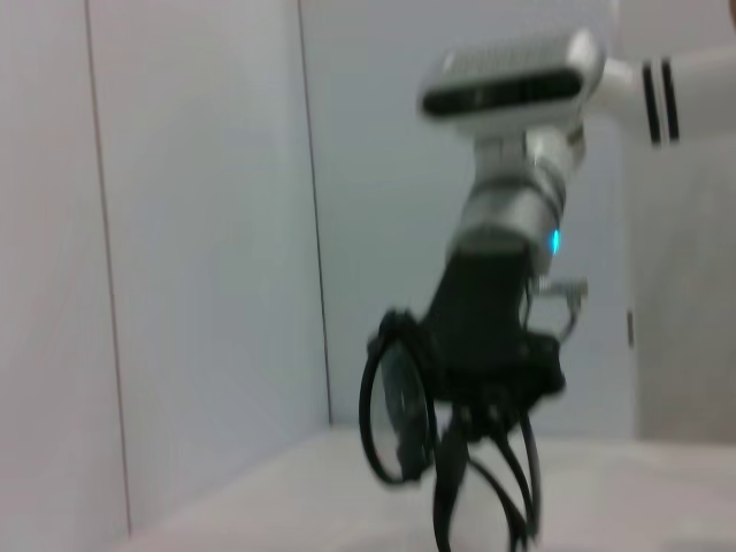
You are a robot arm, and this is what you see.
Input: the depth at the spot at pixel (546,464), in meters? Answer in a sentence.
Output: In camera coordinates, the spot at pixel (546,464) has a depth of 0.712 meters.
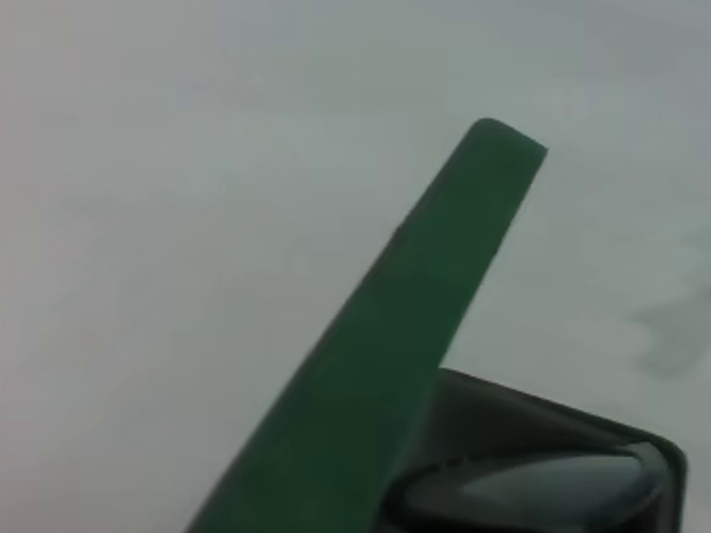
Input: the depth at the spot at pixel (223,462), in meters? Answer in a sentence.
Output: In camera coordinates, the spot at pixel (223,462) has a depth of 0.281 meters.
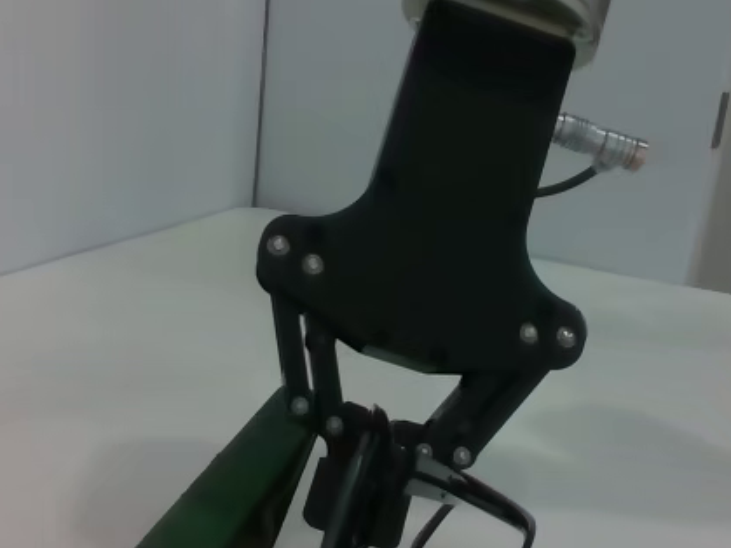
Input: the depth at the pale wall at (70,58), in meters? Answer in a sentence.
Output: In camera coordinates, the pale wall at (70,58) has a depth of 0.704 meters.
